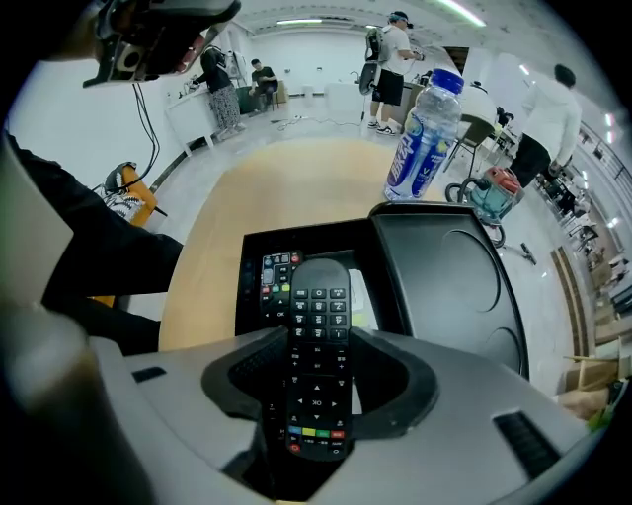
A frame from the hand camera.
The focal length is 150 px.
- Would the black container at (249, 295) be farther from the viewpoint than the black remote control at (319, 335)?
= Yes
